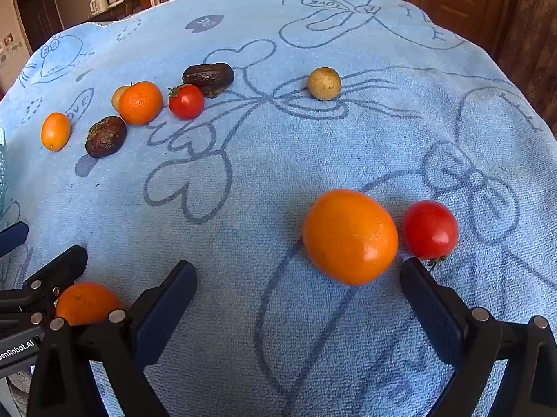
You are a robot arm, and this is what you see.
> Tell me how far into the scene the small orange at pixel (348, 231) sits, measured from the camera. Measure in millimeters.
approx. 91 mm
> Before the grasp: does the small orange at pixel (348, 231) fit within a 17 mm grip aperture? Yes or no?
no
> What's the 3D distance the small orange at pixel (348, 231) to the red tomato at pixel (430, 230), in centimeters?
approx. 3.9 cm
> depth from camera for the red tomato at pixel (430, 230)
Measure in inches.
approx. 3.8 in
